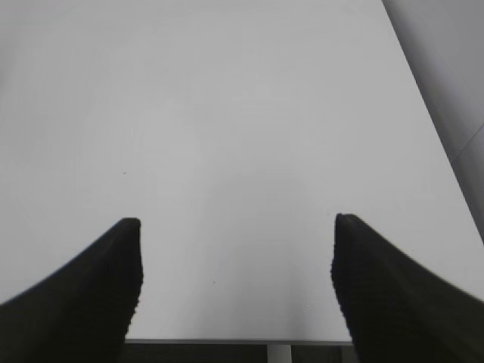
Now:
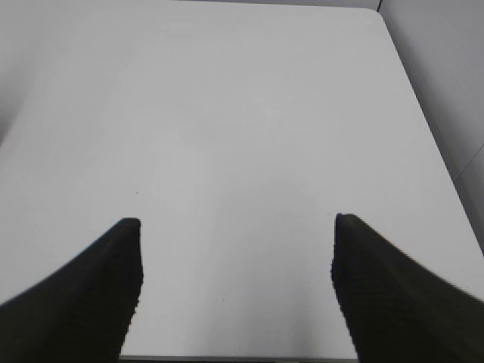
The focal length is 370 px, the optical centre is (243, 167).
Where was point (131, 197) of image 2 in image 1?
[122, 177]
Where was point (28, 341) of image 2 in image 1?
on the gripper
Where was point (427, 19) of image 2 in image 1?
[429, 1]
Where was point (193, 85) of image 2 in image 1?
[187, 64]
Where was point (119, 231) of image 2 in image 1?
on the gripper
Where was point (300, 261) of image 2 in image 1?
[294, 244]
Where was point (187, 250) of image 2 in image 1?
[178, 232]
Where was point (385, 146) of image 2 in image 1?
[383, 130]
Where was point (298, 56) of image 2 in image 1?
[296, 36]
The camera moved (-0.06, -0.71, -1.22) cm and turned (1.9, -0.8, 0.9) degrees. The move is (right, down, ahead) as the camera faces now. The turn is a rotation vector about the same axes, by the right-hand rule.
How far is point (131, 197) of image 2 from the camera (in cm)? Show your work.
In image 1: (122, 177)
Lens distortion: small
With the camera's turn undone = (122, 177) rotated by (-1.9, 0.8, -0.9) degrees = (128, 191)
Disparity in y = 191 - 197 = -6 px, too small to triangulate
Depth by eye ≈ 41.6 cm
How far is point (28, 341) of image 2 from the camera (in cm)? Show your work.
In image 1: it moves with the camera, so can't triangulate
Depth by eye ≈ 6.0 cm
